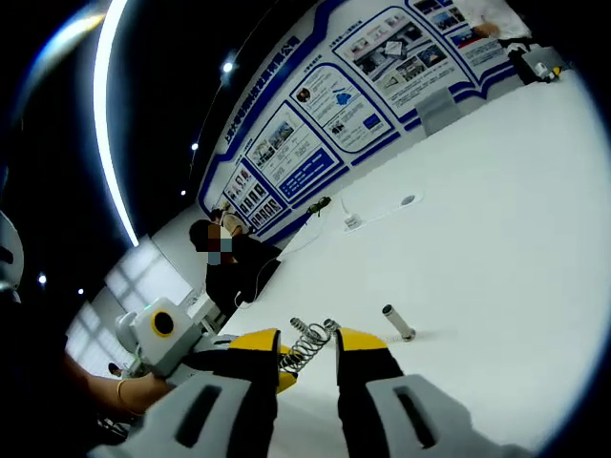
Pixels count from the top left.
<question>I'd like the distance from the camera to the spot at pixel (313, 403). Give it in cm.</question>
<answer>18.6 centimetres.</answer>
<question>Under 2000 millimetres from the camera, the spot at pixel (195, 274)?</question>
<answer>No.</answer>
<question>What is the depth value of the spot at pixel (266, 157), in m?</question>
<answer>2.722 metres.</answer>
